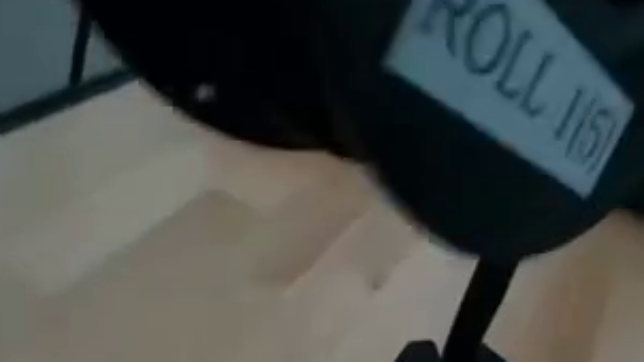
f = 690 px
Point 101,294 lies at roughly thirty-four centimetres from the camera.
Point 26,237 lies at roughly thirty-seven centimetres from the camera.
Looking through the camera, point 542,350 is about thirty-eight centimetres away.
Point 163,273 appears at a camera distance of thirty-seven centimetres.
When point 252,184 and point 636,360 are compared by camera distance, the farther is point 252,184.
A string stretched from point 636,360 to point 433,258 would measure fourteen centimetres.
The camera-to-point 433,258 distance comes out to forty-three centimetres.
